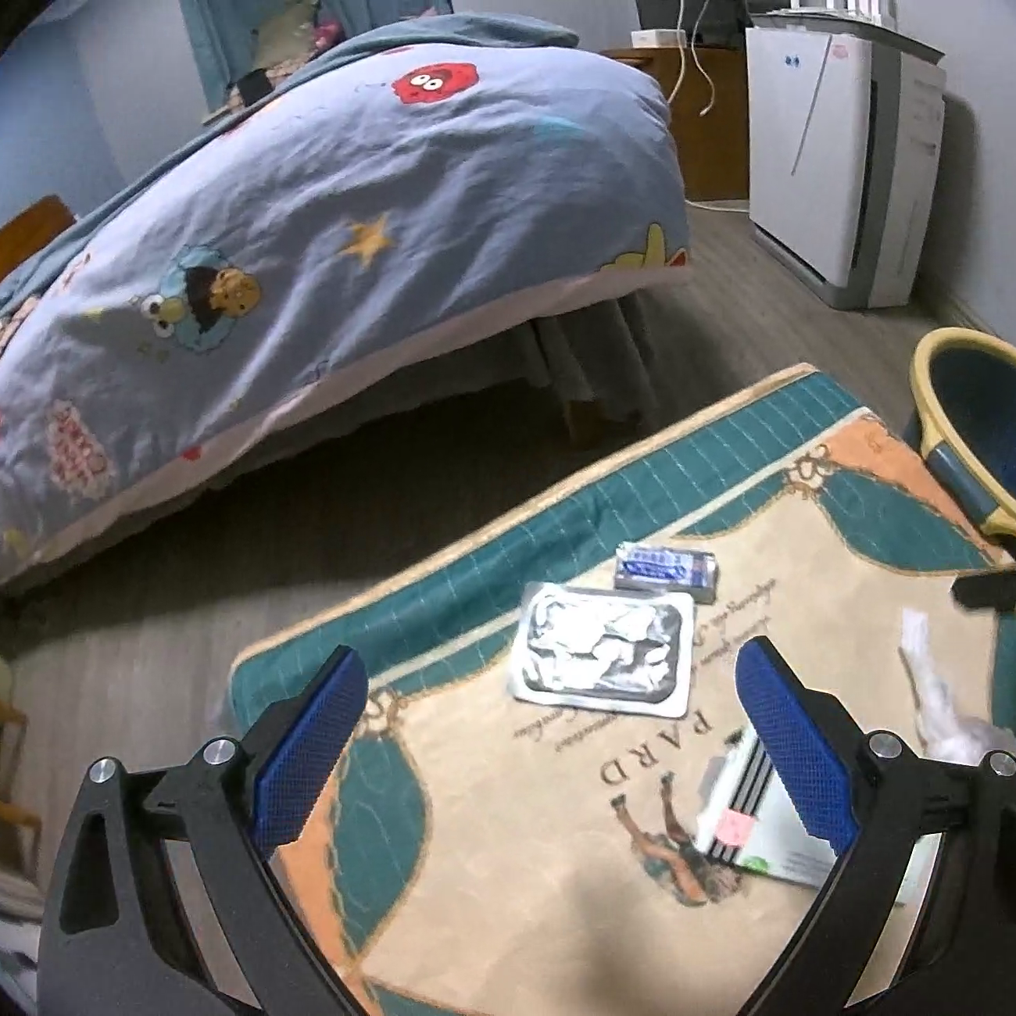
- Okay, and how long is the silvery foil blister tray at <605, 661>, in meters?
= 0.10
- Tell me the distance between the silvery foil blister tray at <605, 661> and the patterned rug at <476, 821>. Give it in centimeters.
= 11
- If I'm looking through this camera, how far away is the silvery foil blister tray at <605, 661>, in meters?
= 0.25
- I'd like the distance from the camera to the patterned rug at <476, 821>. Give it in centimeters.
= 21
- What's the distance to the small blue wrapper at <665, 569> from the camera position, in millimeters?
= 268
